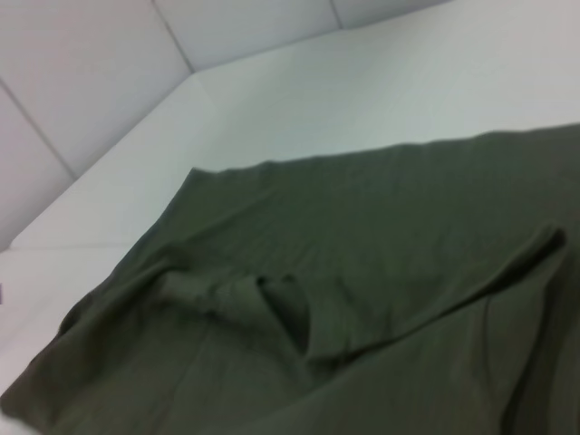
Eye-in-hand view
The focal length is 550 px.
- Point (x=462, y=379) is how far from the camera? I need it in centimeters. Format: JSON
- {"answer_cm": 32.8}
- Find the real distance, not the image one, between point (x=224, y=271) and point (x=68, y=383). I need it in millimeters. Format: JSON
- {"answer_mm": 173}
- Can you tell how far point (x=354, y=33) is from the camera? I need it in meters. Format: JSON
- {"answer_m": 1.012}
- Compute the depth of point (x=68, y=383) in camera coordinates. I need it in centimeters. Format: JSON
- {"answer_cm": 49.9}
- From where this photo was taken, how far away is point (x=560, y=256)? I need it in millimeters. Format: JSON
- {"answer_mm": 386}
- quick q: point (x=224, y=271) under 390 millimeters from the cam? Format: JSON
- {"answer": false}
